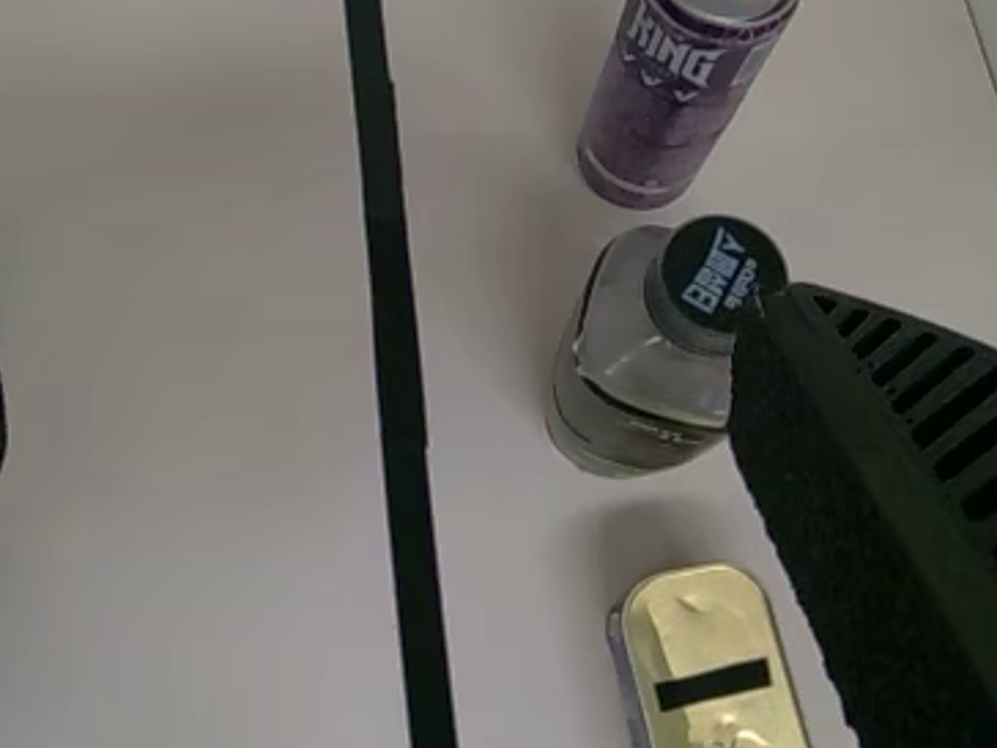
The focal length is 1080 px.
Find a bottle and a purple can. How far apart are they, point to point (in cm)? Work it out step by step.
Bottle: at (645, 360), depth: about 33.9 cm
Purple can: at (710, 4), depth: about 36.8 cm
Gap in the image plane: about 12.2 cm
Depth gap = 36.8 - 33.9 = 2.9 cm
Distance = sqrt(gap in the image plane^2 + depth gap^2) = sqrt(12.2^2 + 2.9^2) = 12.5 cm
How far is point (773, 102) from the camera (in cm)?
52.7
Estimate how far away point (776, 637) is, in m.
0.391
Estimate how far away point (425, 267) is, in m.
0.487
